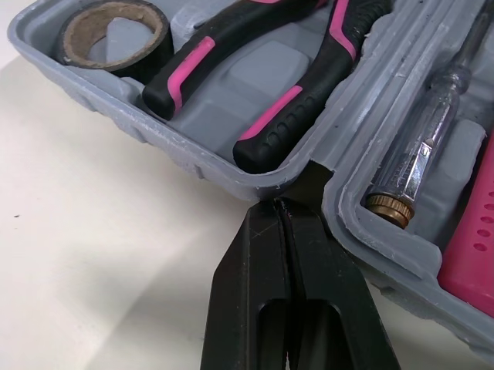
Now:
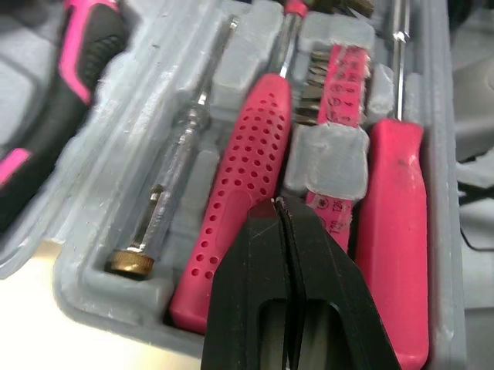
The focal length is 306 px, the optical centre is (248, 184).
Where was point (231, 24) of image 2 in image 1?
out of view
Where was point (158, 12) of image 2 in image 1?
out of view
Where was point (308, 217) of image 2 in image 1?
on the gripper
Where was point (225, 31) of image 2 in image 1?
out of view
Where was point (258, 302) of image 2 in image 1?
on the gripper
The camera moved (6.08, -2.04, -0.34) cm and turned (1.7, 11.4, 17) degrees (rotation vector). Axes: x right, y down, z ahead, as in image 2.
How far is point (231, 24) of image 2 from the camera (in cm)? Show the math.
Match in image 1: out of view, so can't triangulate
Estimated depth ≈ 14.5 cm
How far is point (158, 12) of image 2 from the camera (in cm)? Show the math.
Match in image 1: out of view, so can't triangulate
Estimated depth ≈ 13.8 cm
